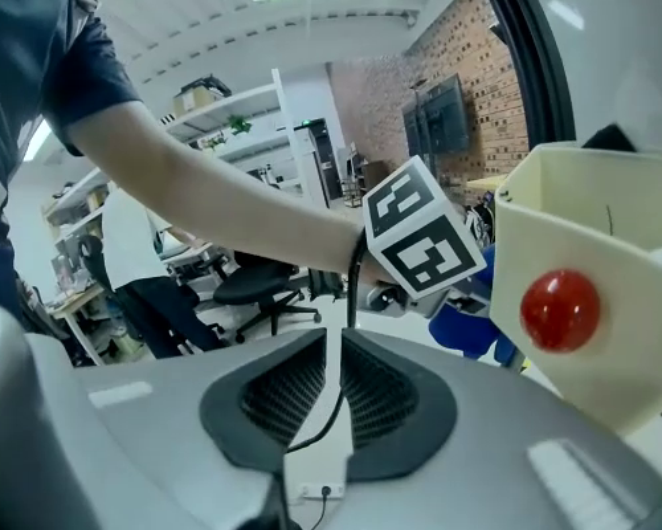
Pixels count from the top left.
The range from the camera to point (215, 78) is 1.34 metres.
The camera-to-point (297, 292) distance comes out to 1.85 metres.
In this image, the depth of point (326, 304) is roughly 1.73 metres.
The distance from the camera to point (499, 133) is 1.25 metres.
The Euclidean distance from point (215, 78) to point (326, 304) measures 2.45 metres.
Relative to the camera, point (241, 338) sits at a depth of 1.49 metres.
